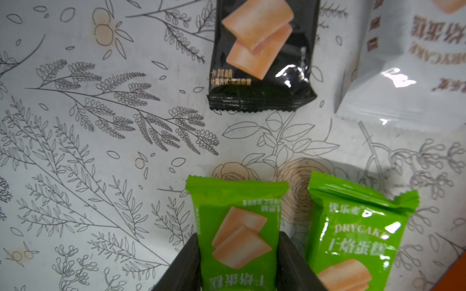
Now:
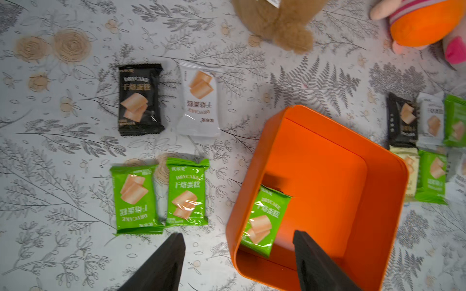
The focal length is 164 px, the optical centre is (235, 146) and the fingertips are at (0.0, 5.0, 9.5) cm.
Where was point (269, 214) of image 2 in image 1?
out of view
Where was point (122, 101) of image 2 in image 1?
[225, 17]
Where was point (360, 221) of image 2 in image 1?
out of view
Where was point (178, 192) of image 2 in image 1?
[332, 259]
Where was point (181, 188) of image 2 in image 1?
[341, 253]
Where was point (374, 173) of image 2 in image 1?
out of view
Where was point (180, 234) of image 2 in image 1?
out of view
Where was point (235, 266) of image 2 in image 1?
out of view
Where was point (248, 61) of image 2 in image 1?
out of view
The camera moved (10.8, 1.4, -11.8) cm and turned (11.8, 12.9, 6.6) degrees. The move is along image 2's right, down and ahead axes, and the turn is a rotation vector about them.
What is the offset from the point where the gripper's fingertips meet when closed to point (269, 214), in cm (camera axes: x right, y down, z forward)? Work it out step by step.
Match in image 1: out of view, so can't triangulate
Depth by eye: about 20.0 cm
Right of the camera: about 4.1 cm
Down from the camera: about 7.8 cm
From the fingertips = (right, down, depth) - fingertips = (4.1, 7.8, 20.0) - (0.0, 5.0, 9.5) = (4.1, 2.8, 10.5) cm
Would closing now pinch that exact spot? no
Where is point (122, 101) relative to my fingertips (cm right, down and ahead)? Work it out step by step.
Match in image 1: (225, 17)
Lens distortion: small
With the camera's turn undone = (225, 17) rotated by (-11.8, -12.9, -6.6) degrees = (178, 64)
Disparity in x = 178 - 122 = 56 px
Pixels from centre = 178 - 235 = -57 px
Depth = (focal length * move right - pixels from centre * move ahead) / disparity = (164 * 10.8 - (-57) * (-11.8)) / 56 = (1771.2 - 672.6) / 56 = 1098.6 / 56 = 19.6 cm
Right of the camera: about -13.5 cm
Down from the camera: about -5.0 cm
From the fingertips = (right, down, depth) - fingertips = (-13.5, -5.0, 19.6) - (0.0, 5.0, 9.5) = (-13.5, -10.0, 10.1) cm
Would closing now pinch that exact spot? no
